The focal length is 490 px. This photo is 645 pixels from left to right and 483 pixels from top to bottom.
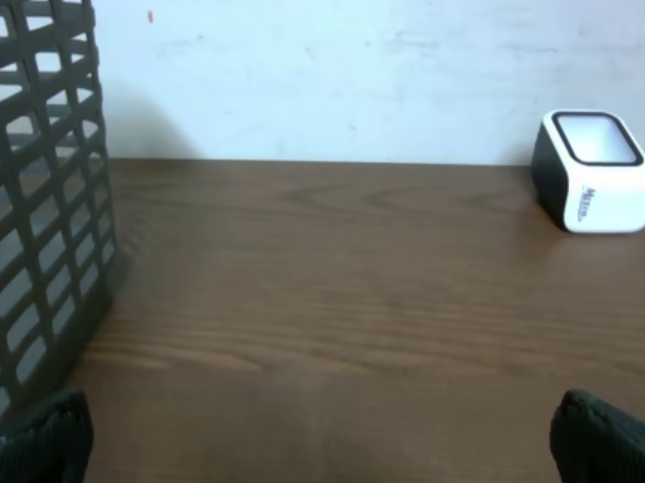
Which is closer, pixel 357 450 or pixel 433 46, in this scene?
pixel 357 450

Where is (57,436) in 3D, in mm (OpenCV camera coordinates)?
(-48, 35, 86)

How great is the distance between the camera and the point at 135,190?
55.7 centimetres

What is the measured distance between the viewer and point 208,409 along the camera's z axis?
298 mm

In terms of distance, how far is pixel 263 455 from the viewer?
272 mm

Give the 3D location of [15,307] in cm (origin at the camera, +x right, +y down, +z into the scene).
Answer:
(-15.0, 3.3, 23.4)

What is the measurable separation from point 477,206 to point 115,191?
0.41 m

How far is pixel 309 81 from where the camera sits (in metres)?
0.57

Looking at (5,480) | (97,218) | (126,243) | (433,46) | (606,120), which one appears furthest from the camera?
(433,46)

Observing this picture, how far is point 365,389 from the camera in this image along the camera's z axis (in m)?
0.31

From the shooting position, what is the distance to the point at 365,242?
1.524 feet

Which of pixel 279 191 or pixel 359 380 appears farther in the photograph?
pixel 279 191

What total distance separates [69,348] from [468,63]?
1.626 ft

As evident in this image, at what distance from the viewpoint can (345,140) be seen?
612 mm

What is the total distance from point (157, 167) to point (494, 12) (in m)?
0.43

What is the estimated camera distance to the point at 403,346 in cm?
34.5

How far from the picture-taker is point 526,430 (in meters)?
0.29

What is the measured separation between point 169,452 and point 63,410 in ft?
0.68

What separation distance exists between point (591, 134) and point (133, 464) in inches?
19.48

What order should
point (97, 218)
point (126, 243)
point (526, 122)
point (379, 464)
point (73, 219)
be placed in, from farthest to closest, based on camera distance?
point (526, 122), point (126, 243), point (97, 218), point (73, 219), point (379, 464)

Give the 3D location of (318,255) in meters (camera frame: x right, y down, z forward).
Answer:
(-0.004, 0.013, 0.444)

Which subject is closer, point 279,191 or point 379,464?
point 379,464

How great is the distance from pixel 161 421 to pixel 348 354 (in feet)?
0.42
